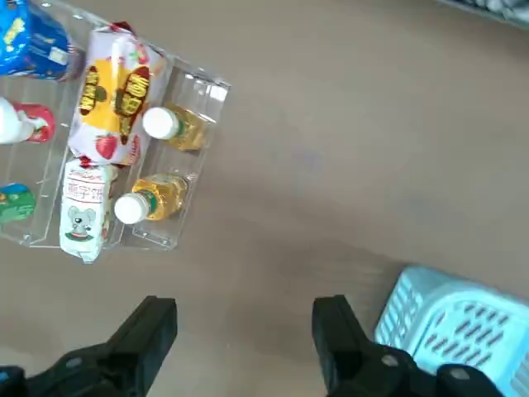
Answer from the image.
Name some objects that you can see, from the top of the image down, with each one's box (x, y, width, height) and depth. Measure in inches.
1. clear plastic organizer: [0, 0, 230, 250]; 17.0 in
2. blue snack package: [0, 0, 83, 80]; 12.7 in
3. red and white bottle: [0, 97, 55, 47]; 15.1 in
4. white-capped amber bottle: [143, 104, 64, 47]; 17.9 in
5. white koala snack package: [60, 159, 58, 104]; 16.5 in
6. white-capped amber bottle: [115, 174, 73, 50]; 18.7 in
7. green package: [0, 184, 36, 40]; 16.4 in
8. light blue plastic basket: [375, 266, 154, 131]; 23.4 in

